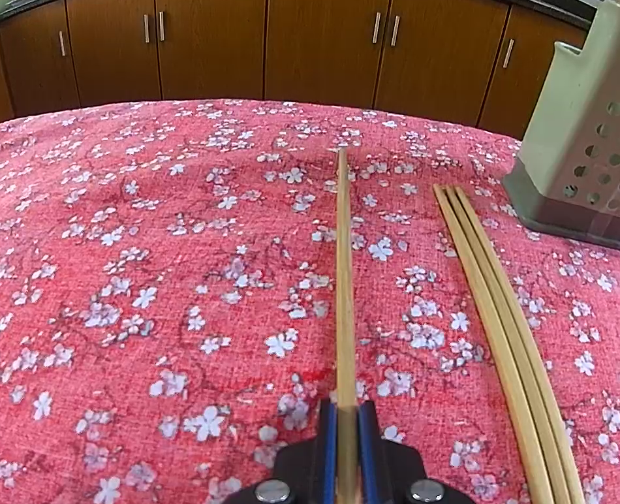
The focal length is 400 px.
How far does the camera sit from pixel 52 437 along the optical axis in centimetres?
10.7

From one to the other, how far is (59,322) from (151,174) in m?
0.107

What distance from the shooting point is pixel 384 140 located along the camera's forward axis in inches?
10.54

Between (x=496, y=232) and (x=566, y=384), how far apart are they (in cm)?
9.4

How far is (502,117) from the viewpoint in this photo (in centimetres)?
128.0

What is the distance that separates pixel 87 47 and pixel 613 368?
1653 mm

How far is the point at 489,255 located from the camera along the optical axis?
7.13 inches

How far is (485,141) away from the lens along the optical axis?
0.950 ft

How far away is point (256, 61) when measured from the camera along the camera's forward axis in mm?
1244

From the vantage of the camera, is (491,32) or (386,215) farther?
(491,32)

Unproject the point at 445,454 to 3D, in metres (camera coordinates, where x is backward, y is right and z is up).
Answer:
(-0.113, 0.044, -0.065)

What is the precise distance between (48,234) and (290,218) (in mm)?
131

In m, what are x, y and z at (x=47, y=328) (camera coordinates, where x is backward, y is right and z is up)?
(-0.140, -0.111, -0.027)

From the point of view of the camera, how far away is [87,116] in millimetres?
294

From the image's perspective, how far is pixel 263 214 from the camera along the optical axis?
0.651 feet

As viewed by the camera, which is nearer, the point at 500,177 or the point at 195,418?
the point at 195,418

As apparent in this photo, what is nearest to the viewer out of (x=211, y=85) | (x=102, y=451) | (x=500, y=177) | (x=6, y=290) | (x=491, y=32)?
(x=102, y=451)

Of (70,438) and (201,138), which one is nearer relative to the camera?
(70,438)

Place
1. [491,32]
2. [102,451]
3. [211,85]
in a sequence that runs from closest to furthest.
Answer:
[102,451] → [491,32] → [211,85]

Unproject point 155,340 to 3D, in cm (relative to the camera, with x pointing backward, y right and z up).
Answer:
(-14.0, -5.8, -3.1)

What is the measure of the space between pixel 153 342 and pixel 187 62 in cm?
136.4

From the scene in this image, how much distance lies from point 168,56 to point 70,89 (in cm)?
45.8

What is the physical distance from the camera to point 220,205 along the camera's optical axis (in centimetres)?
20.2
